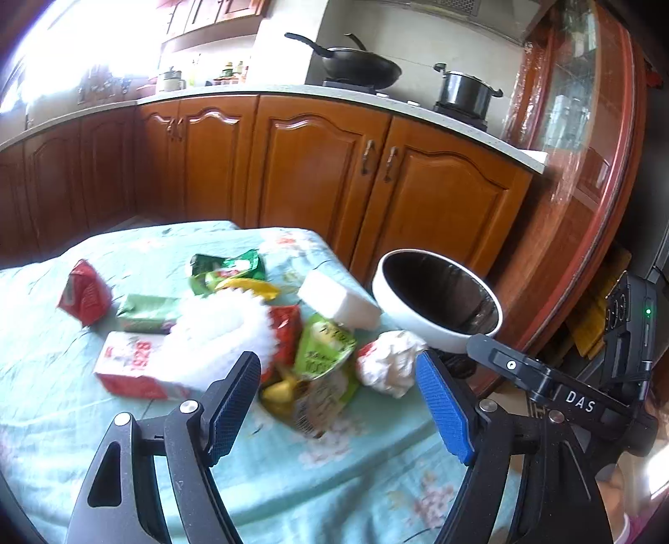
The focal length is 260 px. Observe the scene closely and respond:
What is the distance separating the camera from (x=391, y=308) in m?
0.299

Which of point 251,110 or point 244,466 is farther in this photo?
point 251,110

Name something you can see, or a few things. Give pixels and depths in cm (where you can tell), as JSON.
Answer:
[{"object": "wok", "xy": [359, 67], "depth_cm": 65.8}, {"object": "crumpled white tissue", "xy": [389, 362], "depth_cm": 18.8}, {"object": "red wrapper", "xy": [83, 293]}, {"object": "red-and-white carton", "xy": [134, 368], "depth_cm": 14.4}, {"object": "white foam net", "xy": [225, 331]}, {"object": "white sponge block", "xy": [338, 299], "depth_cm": 20.3}]

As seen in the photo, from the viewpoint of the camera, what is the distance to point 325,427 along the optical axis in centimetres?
17.9

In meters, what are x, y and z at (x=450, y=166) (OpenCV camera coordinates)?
(0.311, -0.335, 0.620)

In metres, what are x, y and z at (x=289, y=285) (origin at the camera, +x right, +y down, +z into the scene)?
(-0.059, -0.001, 0.308)

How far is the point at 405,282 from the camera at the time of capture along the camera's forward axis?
0.429m

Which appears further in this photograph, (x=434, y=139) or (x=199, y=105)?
(x=199, y=105)

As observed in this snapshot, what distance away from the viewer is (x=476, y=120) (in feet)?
2.196

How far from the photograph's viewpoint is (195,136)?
798mm

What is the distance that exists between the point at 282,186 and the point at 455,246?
1.968 ft

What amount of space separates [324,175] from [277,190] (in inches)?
7.25

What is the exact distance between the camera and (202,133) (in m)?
0.782

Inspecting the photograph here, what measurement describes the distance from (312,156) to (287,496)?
812 mm

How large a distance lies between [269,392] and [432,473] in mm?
145

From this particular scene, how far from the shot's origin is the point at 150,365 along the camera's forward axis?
0.151 m

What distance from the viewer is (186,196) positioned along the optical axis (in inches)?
38.04

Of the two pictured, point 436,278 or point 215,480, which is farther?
point 436,278
